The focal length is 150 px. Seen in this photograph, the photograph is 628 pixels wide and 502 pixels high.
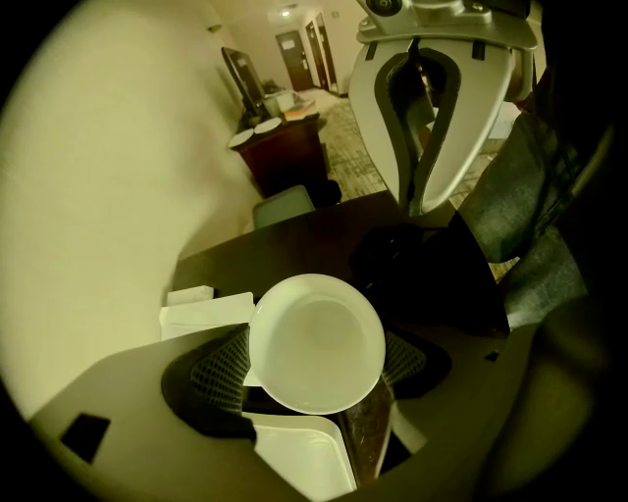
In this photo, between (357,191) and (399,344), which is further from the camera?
(357,191)

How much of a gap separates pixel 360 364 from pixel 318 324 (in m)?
0.040

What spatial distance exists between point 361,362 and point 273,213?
580mm

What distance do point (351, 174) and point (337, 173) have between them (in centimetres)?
14.4

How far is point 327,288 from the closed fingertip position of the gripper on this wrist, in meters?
0.030

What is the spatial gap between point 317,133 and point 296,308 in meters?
0.851

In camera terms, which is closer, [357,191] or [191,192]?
[191,192]

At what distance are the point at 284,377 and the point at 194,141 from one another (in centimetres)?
70.0

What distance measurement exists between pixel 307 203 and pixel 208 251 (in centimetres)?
41.0

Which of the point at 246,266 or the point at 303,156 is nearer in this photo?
the point at 246,266

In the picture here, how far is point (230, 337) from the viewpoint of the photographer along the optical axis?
0.080 m

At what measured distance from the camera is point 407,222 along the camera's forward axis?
0.187 metres

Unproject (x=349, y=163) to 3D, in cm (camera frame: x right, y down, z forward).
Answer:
(38.4, -86.5, 136.2)

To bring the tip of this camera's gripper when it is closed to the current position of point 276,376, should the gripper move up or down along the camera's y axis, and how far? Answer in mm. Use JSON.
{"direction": "down", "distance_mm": 40}

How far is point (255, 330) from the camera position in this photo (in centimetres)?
9.7

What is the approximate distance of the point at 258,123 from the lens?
706mm

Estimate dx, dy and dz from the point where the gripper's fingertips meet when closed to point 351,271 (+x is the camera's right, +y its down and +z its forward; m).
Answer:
(0.041, -0.025, 0.069)

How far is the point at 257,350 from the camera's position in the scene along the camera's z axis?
0.094 m

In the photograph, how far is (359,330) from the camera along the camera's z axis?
0.088 metres

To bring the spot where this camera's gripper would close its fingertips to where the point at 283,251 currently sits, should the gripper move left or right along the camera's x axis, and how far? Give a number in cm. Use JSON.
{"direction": "left", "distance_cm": 5.0}

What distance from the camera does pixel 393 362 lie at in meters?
0.073

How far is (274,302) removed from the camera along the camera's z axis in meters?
0.102

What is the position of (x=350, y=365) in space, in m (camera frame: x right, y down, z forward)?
(0.027, 0.081, 0.084)

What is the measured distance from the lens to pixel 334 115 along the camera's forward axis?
6.428 ft

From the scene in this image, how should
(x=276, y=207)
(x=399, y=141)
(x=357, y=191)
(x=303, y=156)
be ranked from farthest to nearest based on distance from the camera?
(x=357, y=191), (x=303, y=156), (x=276, y=207), (x=399, y=141)

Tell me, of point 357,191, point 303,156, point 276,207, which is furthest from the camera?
point 357,191

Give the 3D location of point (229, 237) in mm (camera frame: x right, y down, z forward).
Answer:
(-300, -37, 495)
